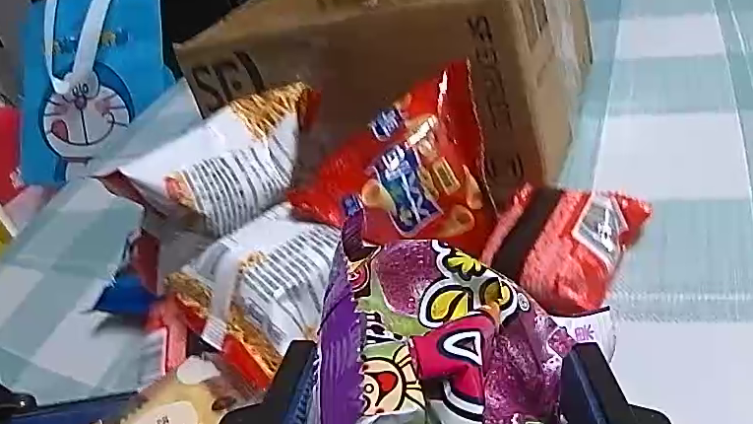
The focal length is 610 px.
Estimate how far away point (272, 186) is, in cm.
23.7
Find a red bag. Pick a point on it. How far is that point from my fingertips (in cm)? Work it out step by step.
Where the fingertips would meet: at (449, 379), depth ≈ 12.9 cm
Red bag: at (560, 246), depth ≈ 22.0 cm
Ahead = object depth − fingertip depth = 22.0 − 12.9 = 9.1 cm
Right of the fingertips ≈ 4.2 cm
Down from the fingertips ≈ -2.4 cm
Distance = √(ahead² + right² + down²) = √(9.1² + 4.2² + (-2.4)²) = 10.3 cm
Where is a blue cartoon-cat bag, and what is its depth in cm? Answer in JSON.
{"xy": [95, 68], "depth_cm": 62.8}
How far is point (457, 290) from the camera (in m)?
0.128
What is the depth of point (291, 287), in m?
0.207
